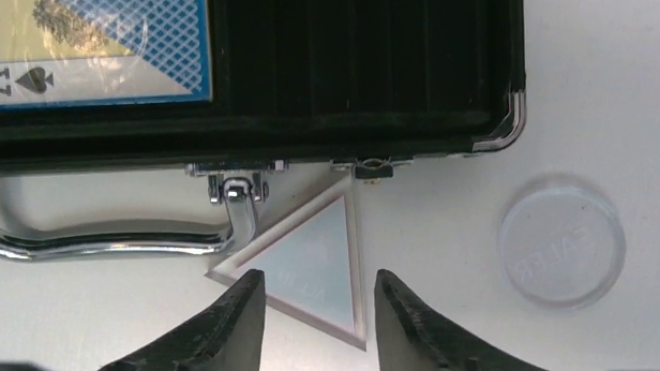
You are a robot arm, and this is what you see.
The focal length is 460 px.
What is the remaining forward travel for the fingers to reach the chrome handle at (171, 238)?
1.2 inches

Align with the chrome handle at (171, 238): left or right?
Left

